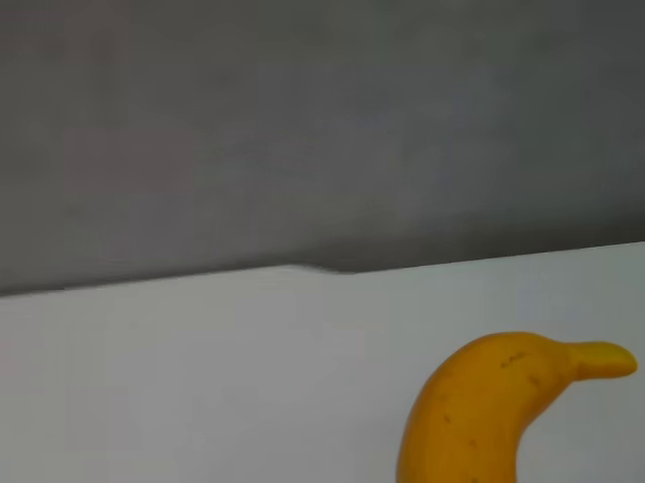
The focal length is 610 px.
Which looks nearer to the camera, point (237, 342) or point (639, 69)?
point (237, 342)

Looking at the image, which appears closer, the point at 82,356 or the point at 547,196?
the point at 82,356

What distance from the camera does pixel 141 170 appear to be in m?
0.459

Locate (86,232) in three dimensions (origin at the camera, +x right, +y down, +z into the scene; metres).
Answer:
(-0.177, -0.009, 0.476)

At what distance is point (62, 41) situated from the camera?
1.318 feet

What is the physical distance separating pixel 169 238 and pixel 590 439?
0.328m

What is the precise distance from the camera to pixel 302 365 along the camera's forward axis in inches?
16.14

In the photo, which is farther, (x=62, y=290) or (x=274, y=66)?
(x=62, y=290)

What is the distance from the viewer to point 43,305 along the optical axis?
0.474 meters

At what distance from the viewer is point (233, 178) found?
1.568ft

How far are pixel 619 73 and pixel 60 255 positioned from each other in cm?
46.1

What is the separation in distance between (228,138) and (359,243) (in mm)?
150

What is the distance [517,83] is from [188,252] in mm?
294

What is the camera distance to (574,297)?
0.468 meters

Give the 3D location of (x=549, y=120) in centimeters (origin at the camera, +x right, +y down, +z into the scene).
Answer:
(19.1, -10.2, 50.5)

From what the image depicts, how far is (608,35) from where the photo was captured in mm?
473

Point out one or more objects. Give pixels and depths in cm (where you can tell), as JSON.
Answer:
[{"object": "white table", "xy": [203, 382], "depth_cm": 39.7}, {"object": "banana", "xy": [484, 413]}]

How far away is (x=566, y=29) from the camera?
466mm
